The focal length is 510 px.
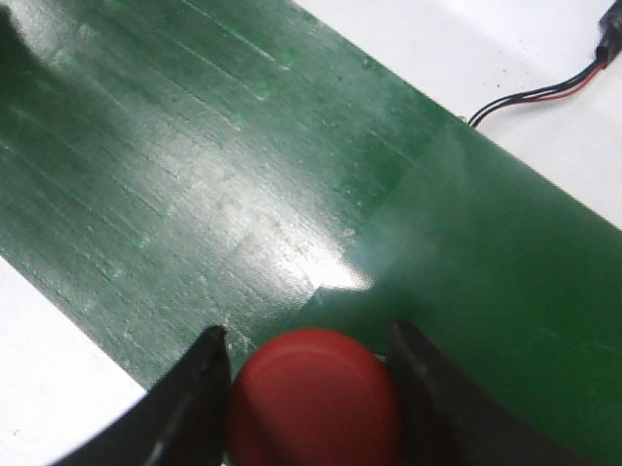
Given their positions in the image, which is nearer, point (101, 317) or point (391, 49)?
point (101, 317)

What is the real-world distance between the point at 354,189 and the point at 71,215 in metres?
0.109

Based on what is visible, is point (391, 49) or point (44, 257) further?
point (391, 49)

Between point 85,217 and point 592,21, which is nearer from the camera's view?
point 85,217

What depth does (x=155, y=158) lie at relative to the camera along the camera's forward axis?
19.8 cm

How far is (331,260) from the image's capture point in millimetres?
187

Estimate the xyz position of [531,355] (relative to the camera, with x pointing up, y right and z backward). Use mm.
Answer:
(-41, 74, -176)

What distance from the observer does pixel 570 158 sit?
25.5cm

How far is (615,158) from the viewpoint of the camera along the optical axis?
0.254 m

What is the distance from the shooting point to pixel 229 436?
10.2 cm

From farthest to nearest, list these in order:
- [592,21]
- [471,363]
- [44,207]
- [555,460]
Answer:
[592,21] → [44,207] → [471,363] → [555,460]

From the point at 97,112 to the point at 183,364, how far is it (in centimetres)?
14.3

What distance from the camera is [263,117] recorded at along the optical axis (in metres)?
0.196

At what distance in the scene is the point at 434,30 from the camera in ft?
0.886

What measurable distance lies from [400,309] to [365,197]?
4.2 centimetres

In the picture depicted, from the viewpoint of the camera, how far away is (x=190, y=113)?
0.199 m

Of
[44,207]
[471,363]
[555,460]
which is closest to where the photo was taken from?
[555,460]

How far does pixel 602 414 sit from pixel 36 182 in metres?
0.219

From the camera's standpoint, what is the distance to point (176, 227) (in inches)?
7.60

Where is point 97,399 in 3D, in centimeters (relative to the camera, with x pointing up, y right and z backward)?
(-8.3, -10.6, -25.8)

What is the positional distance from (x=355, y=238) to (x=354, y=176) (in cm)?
2.3

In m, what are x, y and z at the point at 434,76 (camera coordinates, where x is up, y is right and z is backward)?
(0.081, 0.064, -0.267)

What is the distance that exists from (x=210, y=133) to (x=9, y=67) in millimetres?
89
